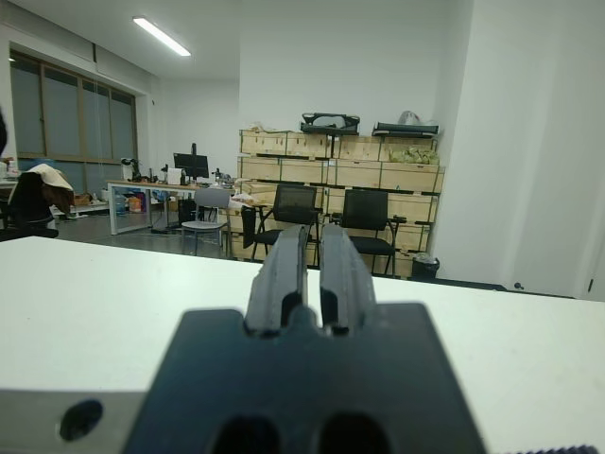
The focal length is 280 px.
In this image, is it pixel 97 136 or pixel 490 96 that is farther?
pixel 97 136

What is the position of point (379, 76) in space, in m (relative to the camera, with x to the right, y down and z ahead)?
(0.652, -1.610, 2.706)

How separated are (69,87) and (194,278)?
4.894 metres

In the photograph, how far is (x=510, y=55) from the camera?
2.066 metres

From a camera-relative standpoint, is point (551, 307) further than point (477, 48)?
No

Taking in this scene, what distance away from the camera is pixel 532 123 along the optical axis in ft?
6.988

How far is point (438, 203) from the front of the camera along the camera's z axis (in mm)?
2603

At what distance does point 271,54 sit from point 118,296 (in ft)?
10.129

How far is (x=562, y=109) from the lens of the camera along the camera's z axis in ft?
6.746

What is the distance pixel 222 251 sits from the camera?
2.891 meters

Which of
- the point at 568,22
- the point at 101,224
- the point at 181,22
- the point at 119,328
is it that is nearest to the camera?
the point at 119,328

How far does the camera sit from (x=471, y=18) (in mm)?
2092

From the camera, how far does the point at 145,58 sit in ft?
12.946

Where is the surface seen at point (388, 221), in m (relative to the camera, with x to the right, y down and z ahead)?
(0.688, -0.190, 2.536)

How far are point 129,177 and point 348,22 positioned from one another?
10.309 feet

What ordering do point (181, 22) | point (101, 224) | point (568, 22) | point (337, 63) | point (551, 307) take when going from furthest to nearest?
point (101, 224), point (181, 22), point (337, 63), point (568, 22), point (551, 307)

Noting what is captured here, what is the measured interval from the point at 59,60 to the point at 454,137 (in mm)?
4656

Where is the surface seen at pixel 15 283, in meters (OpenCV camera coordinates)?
(-0.480, 0.065, 0.440)

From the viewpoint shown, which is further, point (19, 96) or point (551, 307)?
point (19, 96)

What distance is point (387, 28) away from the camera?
2598 mm

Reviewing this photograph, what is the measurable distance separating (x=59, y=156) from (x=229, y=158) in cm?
218.2

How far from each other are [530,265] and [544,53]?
162.5 centimetres

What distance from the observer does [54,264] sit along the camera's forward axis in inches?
21.19
